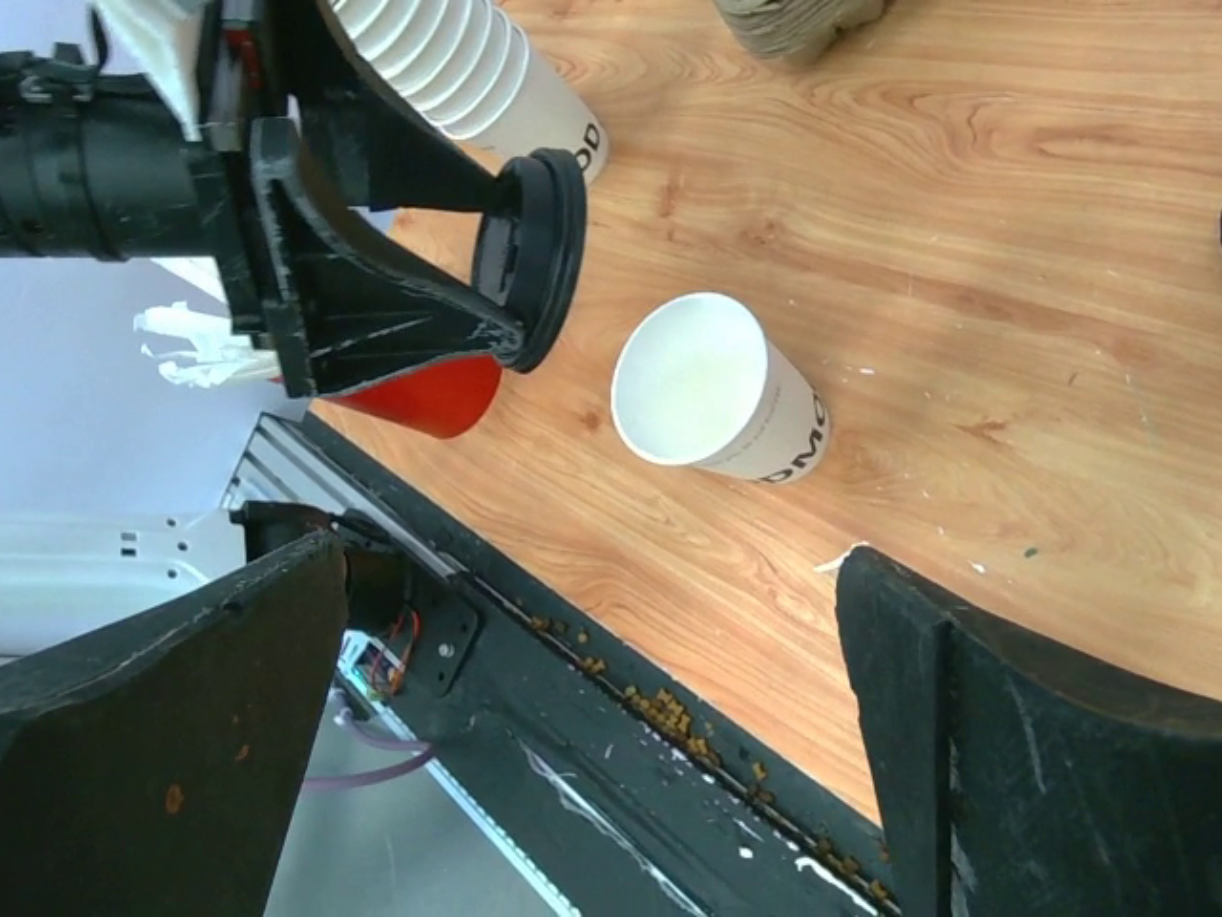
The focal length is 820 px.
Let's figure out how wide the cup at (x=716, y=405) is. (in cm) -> 11.4 centimetres
